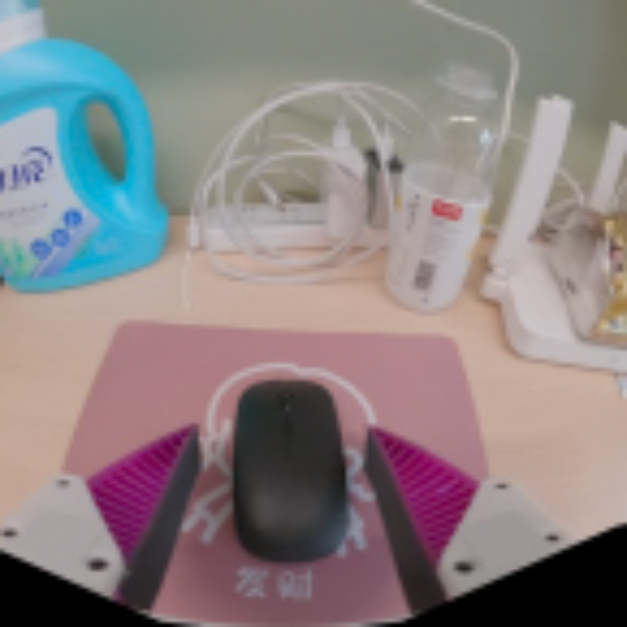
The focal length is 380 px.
Input: distance camera the surface at column 538, row 144
Output: approx. 20.5 cm
Input: distance camera the surface at column 456, row 343
Output: approx. 27.6 cm
Input: distance camera the surface at column 378, row 205
Output: approx. 31.4 cm
Input: distance camera the surface at column 270, row 460
Output: approx. 17.4 cm
